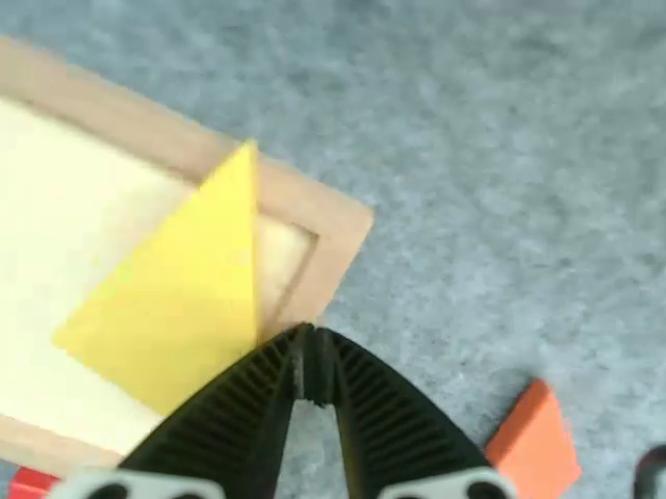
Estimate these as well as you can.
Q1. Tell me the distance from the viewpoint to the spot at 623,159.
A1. About 4.4 inches

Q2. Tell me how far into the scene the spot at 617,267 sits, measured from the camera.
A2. About 4.8 inches

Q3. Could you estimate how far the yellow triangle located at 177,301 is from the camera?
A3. About 4.6 inches

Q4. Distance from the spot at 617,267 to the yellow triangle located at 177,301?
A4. About 4.4 inches

